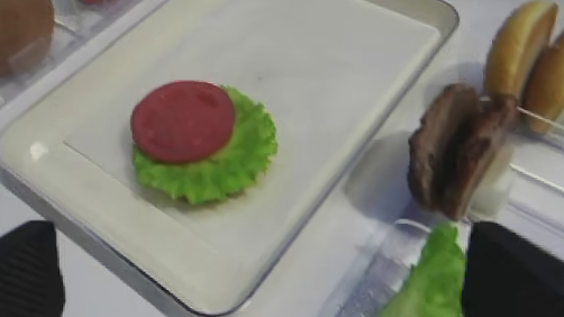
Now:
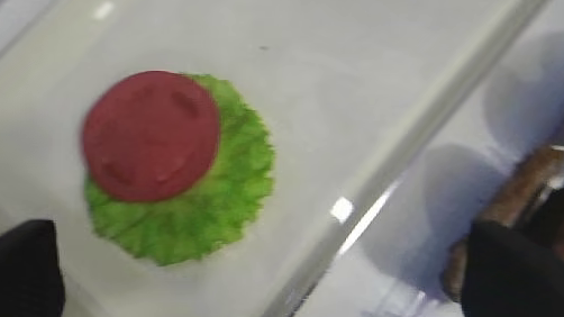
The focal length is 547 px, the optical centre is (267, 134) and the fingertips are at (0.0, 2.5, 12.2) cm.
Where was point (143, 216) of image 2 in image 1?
[178, 174]
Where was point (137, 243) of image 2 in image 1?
[174, 190]
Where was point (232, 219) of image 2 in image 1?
[248, 172]
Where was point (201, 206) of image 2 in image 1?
[223, 165]
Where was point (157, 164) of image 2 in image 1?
[190, 135]
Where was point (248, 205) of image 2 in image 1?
[260, 161]
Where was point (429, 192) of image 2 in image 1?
[396, 162]
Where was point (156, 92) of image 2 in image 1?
[187, 92]
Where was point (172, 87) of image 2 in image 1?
[199, 88]
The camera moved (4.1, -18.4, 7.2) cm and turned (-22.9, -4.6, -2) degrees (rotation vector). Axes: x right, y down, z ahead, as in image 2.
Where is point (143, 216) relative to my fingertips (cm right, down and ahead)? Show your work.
Same point in image 1: (178, 174)
Lens distortion: small
With the camera's turn undone = (178, 174) rotated by (22.9, 4.6, 2) degrees = (222, -53)
Disparity in y = -53 - 216 = -269 px
Pixels from centre = -53 - 134 = -187 px
Depth = (focal length * move down - pixels from centre * move ahead) / disparity = (547 * (-18.4) - (-187) * 7.2) / (-269) = (-10064.8 - (-1346.4)) / (-269) = -8718.4 / (-269) = 32.4 cm
Right of the camera = (x - centre x) * depth / focal length = (143 - 267) * 32.4 / 547 = -7.3 cm
Down from the camera = (y - centre y) * depth / focal length = (216 - 134) * 32.4 / 547 = 4.9 cm
From the fingertips = (right, down, depth) - fingertips = (-7.3, 4.9, 32.4) - (0.0, 2.5, 12.2) = (-7.3, 2.4, 20.2) cm
Would the fingertips close on that exact spot? no
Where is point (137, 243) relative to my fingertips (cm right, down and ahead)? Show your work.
Same point in image 1: (174, 190)
Lens distortion: small
With the camera's turn undone = (174, 190) rotated by (22.9, 4.6, 2) degrees = (218, -36)
Disparity in y = -36 - 243 = -279 px
Pixels from centre = -36 - 134 = -170 px
Depth = (focal length * move down - pixels from centre * move ahead) / disparity = (547 * (-18.4) - (-170) * 7.2) / (-279) = (-10064.8 - (-1224)) / (-279) = -8840.8 / (-279) = 31.7 cm
Right of the camera = (x - centre x) * depth / focal length = (137 - 267) * 31.7 / 547 = -7.5 cm
Down from the camera = (y - centre y) * depth / focal length = (243 - 134) * 31.7 / 547 = 6.3 cm
From the fingertips = (right, down, depth) - fingertips = (-7.5, 6.3, 31.7) - (0.0, 2.5, 12.2) = (-7.5, 3.8, 19.5) cm
Would the fingertips close on that exact spot? no
